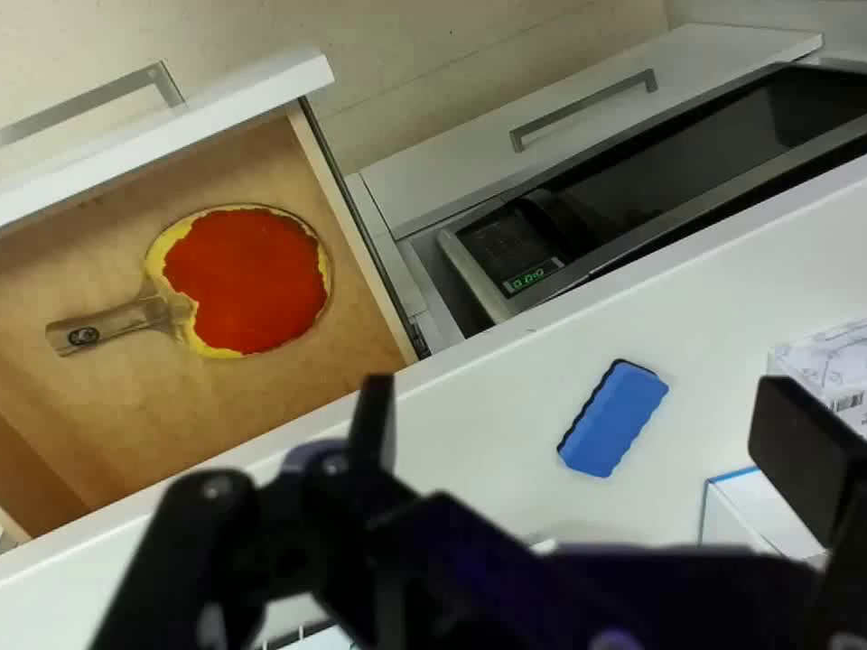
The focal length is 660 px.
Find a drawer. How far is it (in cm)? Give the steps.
Location: (476, 159)
Edges: (377, 205), (765, 29)
Apparent size = sqrt((765 - 377)^2 + (205 - 29)^2) = 426 px
True size: about 69.5 cm
Depth = focal length * true size / apparent size = 660 * 69.5 / 426 = 107.7 cm
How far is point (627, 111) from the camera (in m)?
1.001
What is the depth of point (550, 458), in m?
0.604
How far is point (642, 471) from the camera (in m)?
0.640
